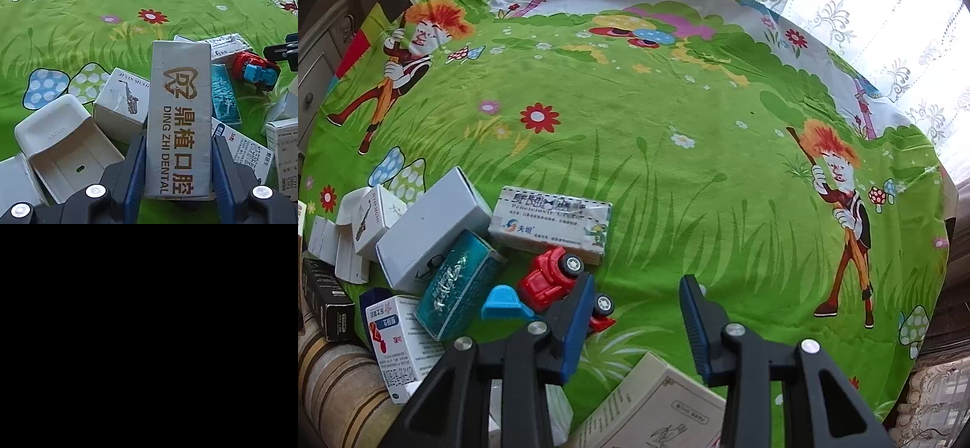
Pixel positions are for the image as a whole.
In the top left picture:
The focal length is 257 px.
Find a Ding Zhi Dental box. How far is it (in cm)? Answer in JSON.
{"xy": [180, 117], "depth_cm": 11.7}
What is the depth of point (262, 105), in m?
0.285
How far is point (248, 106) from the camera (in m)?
0.279
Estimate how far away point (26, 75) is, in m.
0.227
